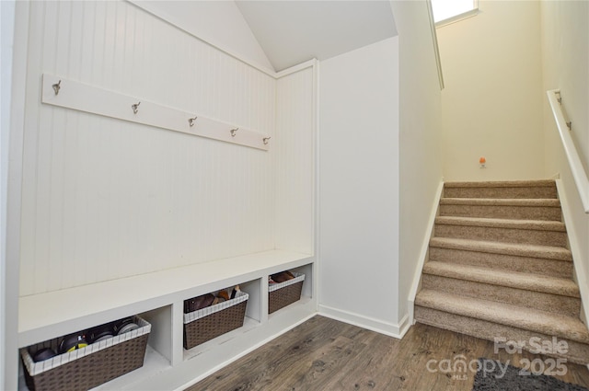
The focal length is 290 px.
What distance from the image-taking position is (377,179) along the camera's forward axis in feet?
6.77

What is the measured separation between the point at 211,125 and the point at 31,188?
1063 millimetres

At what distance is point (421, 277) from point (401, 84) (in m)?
1.51

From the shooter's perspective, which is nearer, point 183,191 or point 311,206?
point 183,191

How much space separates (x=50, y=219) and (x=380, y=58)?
2234 millimetres

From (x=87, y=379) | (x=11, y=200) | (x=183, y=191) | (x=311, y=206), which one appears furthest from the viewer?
(x=311, y=206)

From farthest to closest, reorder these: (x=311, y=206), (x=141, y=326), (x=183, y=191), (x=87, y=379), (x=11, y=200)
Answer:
1. (x=311, y=206)
2. (x=183, y=191)
3. (x=141, y=326)
4. (x=87, y=379)
5. (x=11, y=200)

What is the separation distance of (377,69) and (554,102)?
1535mm

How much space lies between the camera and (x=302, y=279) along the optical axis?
226cm

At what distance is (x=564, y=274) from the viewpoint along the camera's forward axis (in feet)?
6.59

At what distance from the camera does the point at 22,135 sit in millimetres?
933

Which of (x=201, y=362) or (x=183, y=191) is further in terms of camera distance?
(x=183, y=191)

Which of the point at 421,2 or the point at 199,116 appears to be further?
the point at 421,2

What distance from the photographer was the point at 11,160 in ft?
2.97

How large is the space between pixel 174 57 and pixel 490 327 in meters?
2.72

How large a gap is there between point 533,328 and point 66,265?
2.64 metres

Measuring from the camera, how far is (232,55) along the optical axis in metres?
2.22

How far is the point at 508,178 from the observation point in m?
3.61

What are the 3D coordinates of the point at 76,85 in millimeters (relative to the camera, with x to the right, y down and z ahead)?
(-1107, -562, 1460)

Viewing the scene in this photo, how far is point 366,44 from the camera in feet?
7.02

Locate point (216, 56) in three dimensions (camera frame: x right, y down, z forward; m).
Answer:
(-0.58, -1.03, 2.13)

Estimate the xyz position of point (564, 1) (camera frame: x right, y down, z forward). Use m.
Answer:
(2.13, -1.53, 2.26)

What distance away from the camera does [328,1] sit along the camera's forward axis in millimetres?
2006
